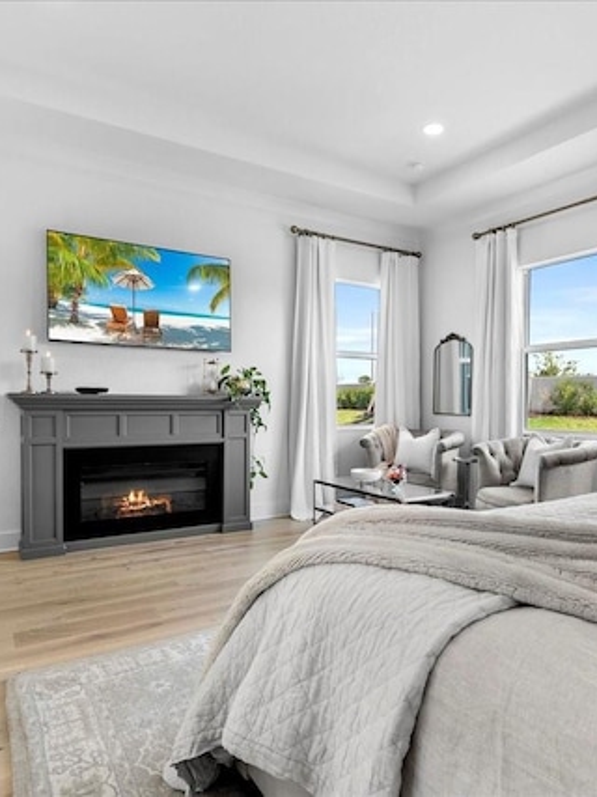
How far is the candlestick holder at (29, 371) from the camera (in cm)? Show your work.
Edge pixels: (26, 346), (31, 393)
Actual span ~ 32.3 cm
Span in the image = sqrt((31 - 26)**2 + (393 - 346)**2) = 47 px
Focal length ~ 570 px
Depth = focal length * actual span / span in the image = 570 * 32.3 / 47 = 391.7 cm
